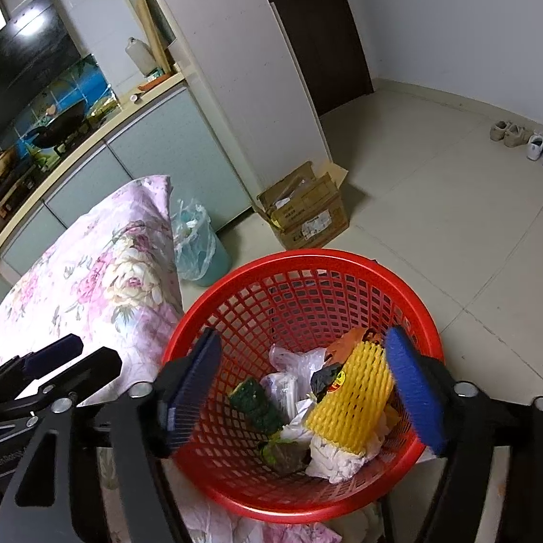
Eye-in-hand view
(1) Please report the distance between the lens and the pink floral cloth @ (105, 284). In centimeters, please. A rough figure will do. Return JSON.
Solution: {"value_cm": 29}
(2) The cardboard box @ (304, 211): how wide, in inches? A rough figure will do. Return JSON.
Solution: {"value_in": 11}
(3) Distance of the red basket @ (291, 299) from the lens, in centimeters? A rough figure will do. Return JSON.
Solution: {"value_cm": 28}
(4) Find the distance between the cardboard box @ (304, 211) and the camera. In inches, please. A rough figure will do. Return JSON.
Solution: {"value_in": 41}
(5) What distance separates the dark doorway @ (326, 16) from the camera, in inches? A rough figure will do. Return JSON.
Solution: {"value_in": 60}
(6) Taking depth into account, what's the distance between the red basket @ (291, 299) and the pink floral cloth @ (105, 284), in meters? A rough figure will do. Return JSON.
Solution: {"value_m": 0.23}
